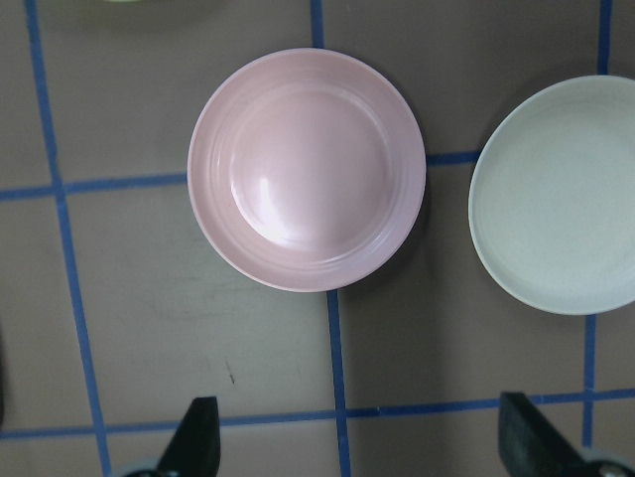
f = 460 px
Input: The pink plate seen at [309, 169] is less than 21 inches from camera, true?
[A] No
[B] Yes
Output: B
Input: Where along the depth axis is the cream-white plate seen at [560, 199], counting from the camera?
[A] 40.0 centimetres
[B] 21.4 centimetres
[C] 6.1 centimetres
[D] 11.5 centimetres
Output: A
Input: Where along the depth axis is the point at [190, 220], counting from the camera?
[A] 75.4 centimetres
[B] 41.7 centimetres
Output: B
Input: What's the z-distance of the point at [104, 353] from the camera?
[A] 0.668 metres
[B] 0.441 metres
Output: B
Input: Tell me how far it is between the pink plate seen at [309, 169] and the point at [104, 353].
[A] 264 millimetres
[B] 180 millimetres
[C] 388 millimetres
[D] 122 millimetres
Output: A
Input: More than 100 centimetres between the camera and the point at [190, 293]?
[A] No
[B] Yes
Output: A
